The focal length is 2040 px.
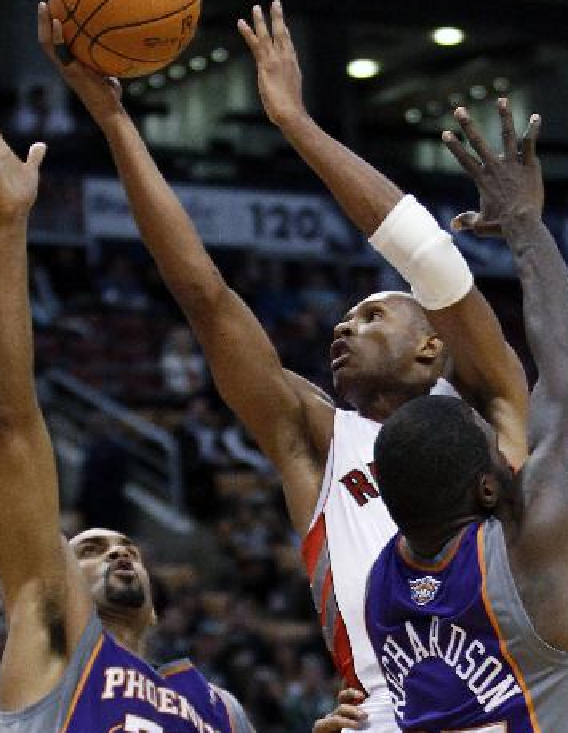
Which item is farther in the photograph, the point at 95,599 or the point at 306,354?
the point at 306,354

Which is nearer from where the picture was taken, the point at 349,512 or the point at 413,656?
the point at 413,656

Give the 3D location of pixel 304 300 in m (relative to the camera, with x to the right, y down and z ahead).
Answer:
(0.21, -0.67, 20.77)

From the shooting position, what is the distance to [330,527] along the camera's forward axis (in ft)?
14.8

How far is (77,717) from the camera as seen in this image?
4.17 m

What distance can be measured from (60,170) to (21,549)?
1693 centimetres

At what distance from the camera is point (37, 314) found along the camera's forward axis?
19.0m

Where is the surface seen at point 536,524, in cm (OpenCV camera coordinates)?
(43, 27, 349)

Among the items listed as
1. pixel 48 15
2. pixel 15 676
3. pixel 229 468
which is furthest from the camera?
pixel 229 468

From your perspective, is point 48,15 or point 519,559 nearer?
point 519,559

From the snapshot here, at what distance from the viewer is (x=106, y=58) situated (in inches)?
194

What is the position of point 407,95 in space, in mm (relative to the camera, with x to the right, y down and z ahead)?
(1712, -3768, 28424)

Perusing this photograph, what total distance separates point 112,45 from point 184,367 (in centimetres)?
1340

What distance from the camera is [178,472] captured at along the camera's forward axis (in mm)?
16841

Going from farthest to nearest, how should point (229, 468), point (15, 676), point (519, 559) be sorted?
point (229, 468), point (15, 676), point (519, 559)

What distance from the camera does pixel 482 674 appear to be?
358cm

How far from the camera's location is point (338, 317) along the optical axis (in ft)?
66.3

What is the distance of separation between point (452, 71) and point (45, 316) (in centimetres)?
1046

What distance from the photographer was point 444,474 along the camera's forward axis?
11.6ft

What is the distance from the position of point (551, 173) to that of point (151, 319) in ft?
27.0

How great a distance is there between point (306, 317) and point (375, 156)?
6.36 m

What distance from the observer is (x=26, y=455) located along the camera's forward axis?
4111 millimetres

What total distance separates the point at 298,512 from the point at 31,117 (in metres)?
17.1
